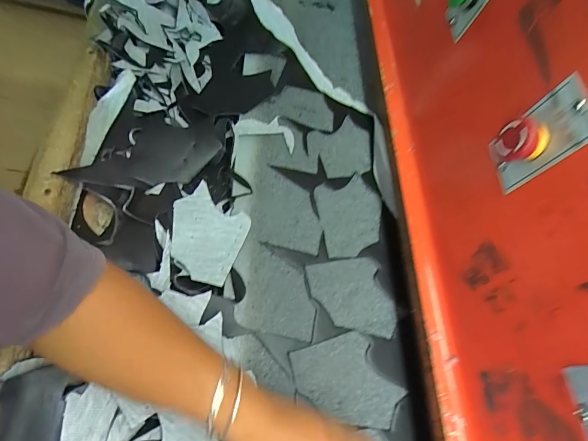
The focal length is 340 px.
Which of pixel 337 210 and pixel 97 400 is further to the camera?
pixel 337 210

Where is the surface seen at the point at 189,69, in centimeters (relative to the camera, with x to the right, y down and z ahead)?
(-16.3, -23.5, 53.6)

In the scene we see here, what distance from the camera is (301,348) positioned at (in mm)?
407

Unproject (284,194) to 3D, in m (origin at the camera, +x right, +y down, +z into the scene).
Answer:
(-0.014, -0.037, 0.496)

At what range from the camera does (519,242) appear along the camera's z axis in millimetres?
311

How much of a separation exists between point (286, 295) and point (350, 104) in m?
0.357

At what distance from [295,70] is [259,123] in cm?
13.2

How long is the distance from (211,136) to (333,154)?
0.189 m

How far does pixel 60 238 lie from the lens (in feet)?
0.909

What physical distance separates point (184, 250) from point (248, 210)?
97mm

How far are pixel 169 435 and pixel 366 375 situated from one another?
0.736 feet

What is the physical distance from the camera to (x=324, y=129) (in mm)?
559

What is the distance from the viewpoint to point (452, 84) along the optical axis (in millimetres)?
666

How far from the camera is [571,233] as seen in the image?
26.6cm

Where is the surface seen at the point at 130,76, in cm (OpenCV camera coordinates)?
(-22.3, -19.6, 47.2)

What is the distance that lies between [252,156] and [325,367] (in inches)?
11.76

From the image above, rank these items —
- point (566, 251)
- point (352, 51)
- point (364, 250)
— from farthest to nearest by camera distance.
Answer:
point (352, 51) → point (364, 250) → point (566, 251)

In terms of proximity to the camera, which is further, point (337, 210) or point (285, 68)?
point (285, 68)

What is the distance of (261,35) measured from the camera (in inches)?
23.77

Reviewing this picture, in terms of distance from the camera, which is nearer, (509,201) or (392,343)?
(509,201)

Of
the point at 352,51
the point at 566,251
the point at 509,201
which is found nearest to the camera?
the point at 566,251

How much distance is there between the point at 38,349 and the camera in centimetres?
28.4

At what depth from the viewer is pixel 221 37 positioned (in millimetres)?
588
